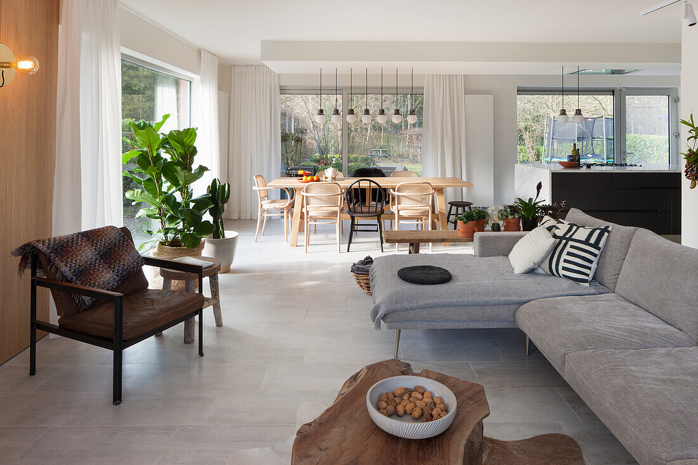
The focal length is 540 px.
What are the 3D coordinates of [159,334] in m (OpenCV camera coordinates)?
(-1.27, 0.69, 3.65)

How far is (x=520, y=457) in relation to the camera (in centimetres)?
217

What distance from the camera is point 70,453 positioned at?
7.26 ft

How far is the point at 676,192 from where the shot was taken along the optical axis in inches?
253

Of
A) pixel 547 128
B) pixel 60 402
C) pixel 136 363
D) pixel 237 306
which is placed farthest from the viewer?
pixel 547 128

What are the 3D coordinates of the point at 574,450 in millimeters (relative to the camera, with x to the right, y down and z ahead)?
(922, 889, 2223)

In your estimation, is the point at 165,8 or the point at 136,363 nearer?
the point at 136,363

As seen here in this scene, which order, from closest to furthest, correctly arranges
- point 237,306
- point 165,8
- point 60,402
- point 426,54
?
point 60,402 < point 237,306 < point 165,8 < point 426,54

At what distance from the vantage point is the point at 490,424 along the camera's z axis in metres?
2.44

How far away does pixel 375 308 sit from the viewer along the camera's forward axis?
125 inches

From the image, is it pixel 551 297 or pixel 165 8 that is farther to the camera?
pixel 165 8

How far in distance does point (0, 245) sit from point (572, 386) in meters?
3.15

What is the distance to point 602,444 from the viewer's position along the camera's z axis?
89.7 inches

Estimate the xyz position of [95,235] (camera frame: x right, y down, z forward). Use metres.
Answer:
(-1.44, 0.01, 3.08)

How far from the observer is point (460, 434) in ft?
5.49

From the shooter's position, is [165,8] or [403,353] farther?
[165,8]

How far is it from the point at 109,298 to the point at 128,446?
710 millimetres

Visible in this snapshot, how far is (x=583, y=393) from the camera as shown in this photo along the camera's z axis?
2139 mm

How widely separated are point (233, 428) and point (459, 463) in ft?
4.07

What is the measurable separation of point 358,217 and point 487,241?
2665 millimetres

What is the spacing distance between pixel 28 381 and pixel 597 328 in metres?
2.91

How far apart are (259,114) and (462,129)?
3.43 metres

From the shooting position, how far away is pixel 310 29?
6387 millimetres
